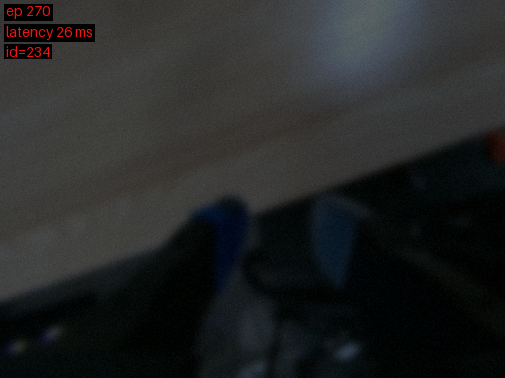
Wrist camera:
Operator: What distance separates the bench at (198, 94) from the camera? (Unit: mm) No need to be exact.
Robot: 190
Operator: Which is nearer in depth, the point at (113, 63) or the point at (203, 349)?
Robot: point at (113, 63)
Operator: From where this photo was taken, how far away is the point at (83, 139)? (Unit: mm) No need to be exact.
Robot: 199
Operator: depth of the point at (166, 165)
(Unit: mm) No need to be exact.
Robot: 189
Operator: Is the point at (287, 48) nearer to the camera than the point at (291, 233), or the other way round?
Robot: point at (287, 48)
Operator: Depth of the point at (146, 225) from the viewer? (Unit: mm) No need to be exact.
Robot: 187
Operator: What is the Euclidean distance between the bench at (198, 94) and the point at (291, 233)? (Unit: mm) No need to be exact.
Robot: 245
